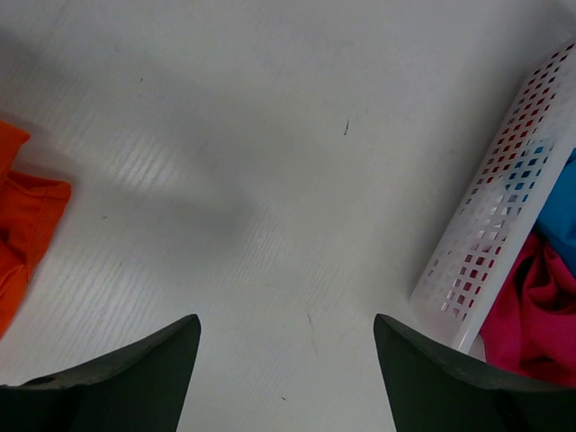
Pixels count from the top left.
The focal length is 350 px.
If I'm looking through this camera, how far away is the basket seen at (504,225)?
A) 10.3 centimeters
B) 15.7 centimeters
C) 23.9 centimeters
C) 23.9 centimeters
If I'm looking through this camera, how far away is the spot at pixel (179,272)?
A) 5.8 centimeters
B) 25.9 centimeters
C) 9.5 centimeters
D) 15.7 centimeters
B) 25.9 centimeters
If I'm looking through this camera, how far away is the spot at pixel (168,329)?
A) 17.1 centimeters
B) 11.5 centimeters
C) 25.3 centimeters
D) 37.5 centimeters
B) 11.5 centimeters
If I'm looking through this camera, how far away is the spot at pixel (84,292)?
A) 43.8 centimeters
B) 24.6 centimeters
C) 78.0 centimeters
B) 24.6 centimeters
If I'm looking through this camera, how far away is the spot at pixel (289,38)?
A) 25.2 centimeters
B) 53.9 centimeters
A) 25.2 centimeters
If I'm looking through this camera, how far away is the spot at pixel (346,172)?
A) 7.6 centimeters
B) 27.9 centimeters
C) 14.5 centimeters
B) 27.9 centimeters
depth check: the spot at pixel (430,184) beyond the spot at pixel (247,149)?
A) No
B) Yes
B) Yes
